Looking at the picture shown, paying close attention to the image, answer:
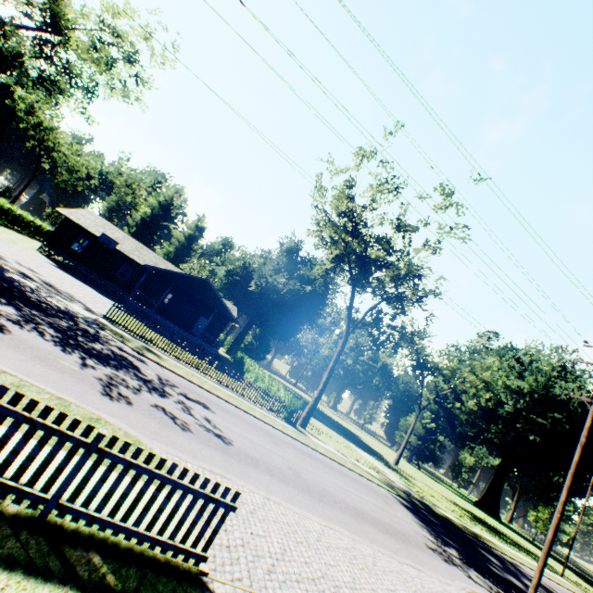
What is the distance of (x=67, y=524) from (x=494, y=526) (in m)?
59.7

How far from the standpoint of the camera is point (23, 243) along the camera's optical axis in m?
29.2

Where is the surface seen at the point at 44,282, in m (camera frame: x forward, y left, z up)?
(18.02, 15.34, 0.87)

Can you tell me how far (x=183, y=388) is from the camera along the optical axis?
14.2m

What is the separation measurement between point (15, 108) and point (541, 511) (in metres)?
160

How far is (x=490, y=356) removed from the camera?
214ft

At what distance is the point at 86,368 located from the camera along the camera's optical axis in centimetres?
962

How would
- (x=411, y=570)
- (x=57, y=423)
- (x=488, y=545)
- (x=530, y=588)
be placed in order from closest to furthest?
(x=57, y=423), (x=411, y=570), (x=530, y=588), (x=488, y=545)

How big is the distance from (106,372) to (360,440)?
4486 cm

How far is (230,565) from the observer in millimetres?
5215

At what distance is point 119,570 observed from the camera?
397cm

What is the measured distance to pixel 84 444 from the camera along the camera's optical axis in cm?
415

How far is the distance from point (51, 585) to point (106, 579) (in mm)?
635

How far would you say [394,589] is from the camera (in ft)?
25.6

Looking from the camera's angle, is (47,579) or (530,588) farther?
(530,588)

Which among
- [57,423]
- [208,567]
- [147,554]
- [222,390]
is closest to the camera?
[57,423]

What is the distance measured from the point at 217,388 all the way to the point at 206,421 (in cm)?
675

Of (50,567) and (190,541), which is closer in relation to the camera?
(50,567)

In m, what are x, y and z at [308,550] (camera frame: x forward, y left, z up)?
(7.07, -0.28, -6.07)

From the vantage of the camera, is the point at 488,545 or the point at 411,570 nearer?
the point at 411,570

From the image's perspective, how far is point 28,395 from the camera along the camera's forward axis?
20.4 ft

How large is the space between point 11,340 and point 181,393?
6.45 metres

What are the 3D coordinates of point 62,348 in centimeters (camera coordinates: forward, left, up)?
(995, 785, -176)
